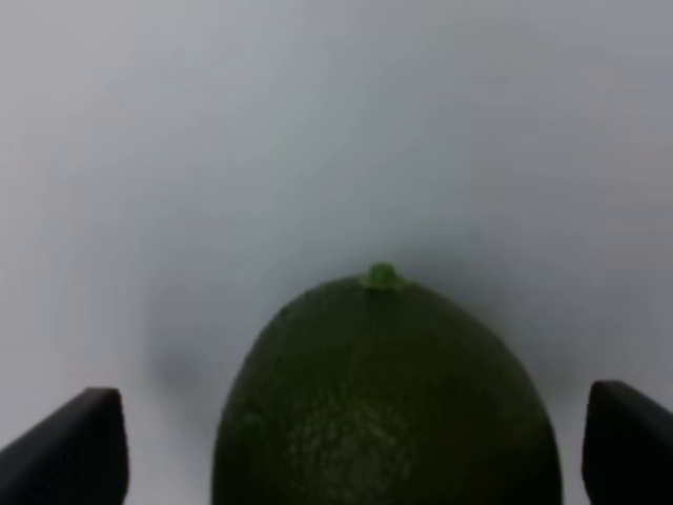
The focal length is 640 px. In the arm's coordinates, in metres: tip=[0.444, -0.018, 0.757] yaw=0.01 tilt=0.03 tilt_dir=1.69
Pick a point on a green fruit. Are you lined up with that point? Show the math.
Green fruit: pixel (384, 405)
Spot straight below the gripper: (346, 341)
Offset right in the image ≈ 0.003 m
Offset up in the image ≈ 0.019 m, ignoring height (the point only appears below the landing spot because of the viewpoint)
Image right, in the arm's axes = (cos(yaw), sin(yaw)) = (cos(0.01), sin(0.01)) = (1.000, 0.010)
Image up, in the arm's axes = (-sin(yaw), cos(yaw)) = (-0.010, 1.000)
Move = offset right · image right + offset up · image up = 0.003 · (1.000, 0.010) + 0.019 · (-0.010, 1.000) = (0.003, 0.019) m
Target = tip + move = (0.444, -0.018) + (0.003, 0.019) = (0.447, 0.001) m
Distance to move = √(0.003² + 0.019²) = 0.019 m
Lined up (within 0.02 m)? 0.019 < 0.02, so yes
